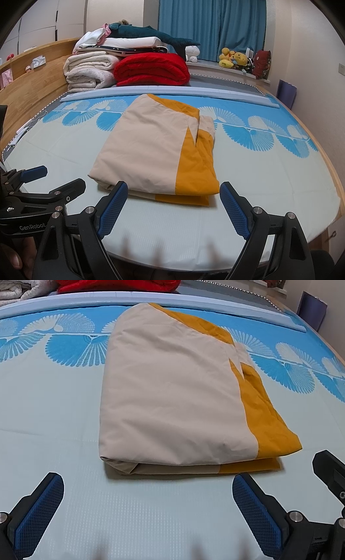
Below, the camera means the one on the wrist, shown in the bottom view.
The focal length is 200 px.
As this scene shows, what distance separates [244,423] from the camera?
27.9 centimetres

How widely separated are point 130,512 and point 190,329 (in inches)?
14.13

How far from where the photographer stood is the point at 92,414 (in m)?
0.318

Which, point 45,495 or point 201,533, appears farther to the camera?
point 201,533

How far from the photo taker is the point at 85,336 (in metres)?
0.478

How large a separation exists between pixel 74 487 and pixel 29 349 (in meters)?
0.413

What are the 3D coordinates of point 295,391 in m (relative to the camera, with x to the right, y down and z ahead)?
(0.353, -0.077, 0.495)

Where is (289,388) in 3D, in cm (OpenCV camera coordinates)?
(33.1, -8.4, 49.5)

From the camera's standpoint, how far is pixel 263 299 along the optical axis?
121.5 centimetres

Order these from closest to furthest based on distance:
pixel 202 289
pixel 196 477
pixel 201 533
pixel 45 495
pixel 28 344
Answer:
pixel 45 495
pixel 201 533
pixel 196 477
pixel 28 344
pixel 202 289

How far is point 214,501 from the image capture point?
0.864ft

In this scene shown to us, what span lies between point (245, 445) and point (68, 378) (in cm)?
34.7

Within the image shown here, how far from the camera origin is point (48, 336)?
1.518 ft

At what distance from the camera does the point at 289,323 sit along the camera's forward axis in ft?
2.966

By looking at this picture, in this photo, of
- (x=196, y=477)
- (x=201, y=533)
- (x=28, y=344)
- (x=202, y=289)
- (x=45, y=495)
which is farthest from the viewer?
(x=202, y=289)

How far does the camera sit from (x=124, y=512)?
9.07 inches

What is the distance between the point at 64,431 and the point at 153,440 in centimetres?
15.7

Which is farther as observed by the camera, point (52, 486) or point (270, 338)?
point (270, 338)

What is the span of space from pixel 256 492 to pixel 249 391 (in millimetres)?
269

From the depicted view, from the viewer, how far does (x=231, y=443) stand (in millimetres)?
251

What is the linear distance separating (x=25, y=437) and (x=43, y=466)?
6.7 centimetres

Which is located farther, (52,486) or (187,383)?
(187,383)

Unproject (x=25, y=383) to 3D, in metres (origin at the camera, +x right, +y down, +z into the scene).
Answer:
(-0.306, -0.076, 0.335)
